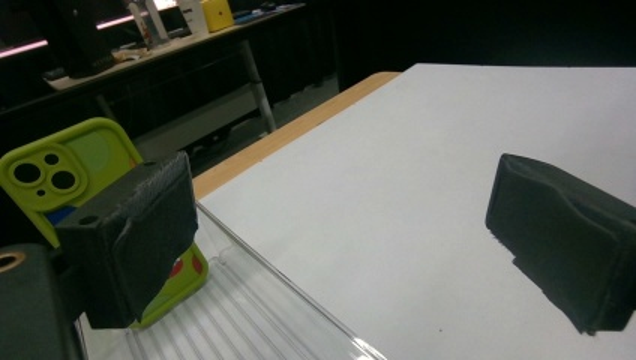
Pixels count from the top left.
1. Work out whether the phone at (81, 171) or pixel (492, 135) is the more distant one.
pixel (492, 135)
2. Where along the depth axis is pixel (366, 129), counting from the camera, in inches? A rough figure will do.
18 inches
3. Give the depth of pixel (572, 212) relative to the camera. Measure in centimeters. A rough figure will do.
7 centimeters
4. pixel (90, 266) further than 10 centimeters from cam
no
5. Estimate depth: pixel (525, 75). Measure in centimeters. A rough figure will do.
50 centimeters
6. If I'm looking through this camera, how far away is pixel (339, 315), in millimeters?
230 millimeters
